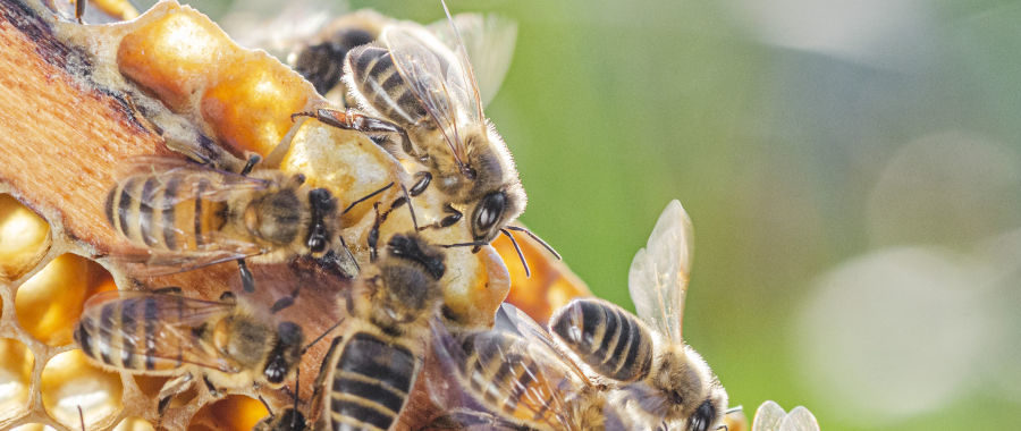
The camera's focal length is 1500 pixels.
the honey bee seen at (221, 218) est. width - 0.5 centimetres
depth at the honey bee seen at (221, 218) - 8.3 centimetres
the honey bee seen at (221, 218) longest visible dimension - 1.3 centimetres
